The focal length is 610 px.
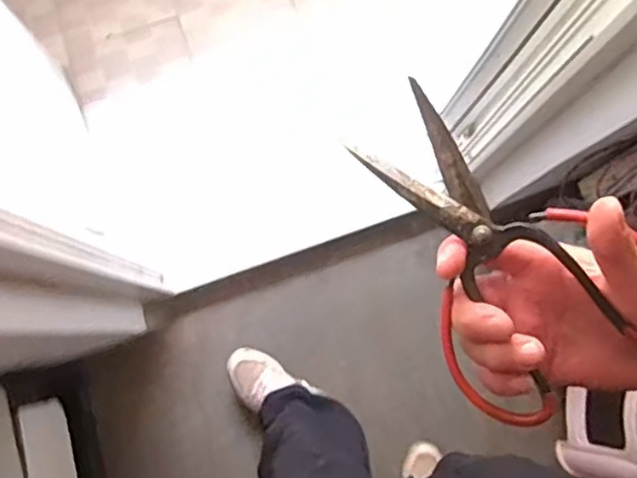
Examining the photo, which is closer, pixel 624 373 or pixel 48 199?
pixel 624 373

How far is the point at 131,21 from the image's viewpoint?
5.044 feet

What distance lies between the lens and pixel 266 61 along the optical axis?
60.69 inches

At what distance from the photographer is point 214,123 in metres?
1.52

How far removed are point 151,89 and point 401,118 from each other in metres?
0.64

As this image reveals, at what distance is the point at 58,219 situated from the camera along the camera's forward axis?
1.32 metres

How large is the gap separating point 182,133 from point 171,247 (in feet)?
0.98

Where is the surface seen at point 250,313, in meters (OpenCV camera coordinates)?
(-0.154, 0.156, 1.421)

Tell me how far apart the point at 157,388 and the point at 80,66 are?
0.80 m

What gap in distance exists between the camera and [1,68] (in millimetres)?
1179

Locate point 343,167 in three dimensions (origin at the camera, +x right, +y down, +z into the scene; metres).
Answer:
(0.058, -0.180, 1.467)

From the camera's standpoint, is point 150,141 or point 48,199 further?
point 150,141

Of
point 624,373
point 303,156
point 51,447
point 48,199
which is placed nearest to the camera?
point 624,373

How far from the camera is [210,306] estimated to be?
55.20 inches

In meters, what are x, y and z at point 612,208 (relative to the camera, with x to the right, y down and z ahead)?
(0.146, -0.017, 0.310)

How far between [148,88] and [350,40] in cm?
54.5

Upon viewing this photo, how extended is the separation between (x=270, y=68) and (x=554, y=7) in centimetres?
92.0

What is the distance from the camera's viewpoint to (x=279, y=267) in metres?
1.43

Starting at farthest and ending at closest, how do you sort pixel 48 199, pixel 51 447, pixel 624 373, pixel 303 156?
pixel 303 156, pixel 48 199, pixel 51 447, pixel 624 373

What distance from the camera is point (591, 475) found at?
1288 mm

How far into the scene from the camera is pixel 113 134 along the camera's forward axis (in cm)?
146.6

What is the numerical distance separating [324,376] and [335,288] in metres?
0.19
